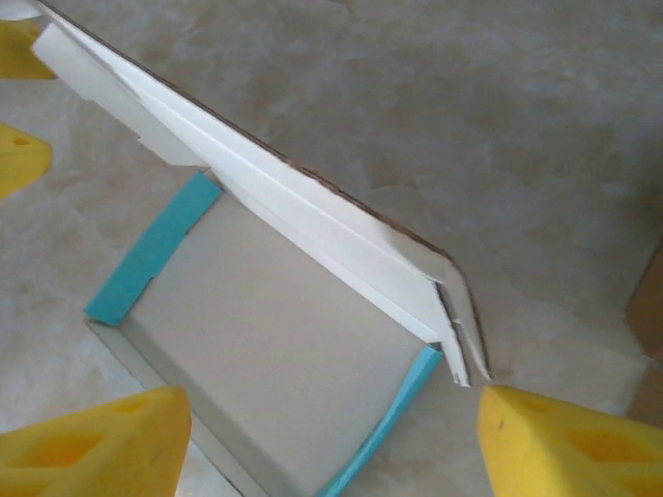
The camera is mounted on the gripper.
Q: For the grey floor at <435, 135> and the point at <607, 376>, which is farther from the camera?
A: the grey floor at <435, 135>
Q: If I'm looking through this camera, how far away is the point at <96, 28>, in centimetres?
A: around 40.9 cm
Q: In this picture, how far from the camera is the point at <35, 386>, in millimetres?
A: around 301 mm
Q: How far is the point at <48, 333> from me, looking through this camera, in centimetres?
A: around 31.2 cm
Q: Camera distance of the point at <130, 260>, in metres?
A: around 0.283 m
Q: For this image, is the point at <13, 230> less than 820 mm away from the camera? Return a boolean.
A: true
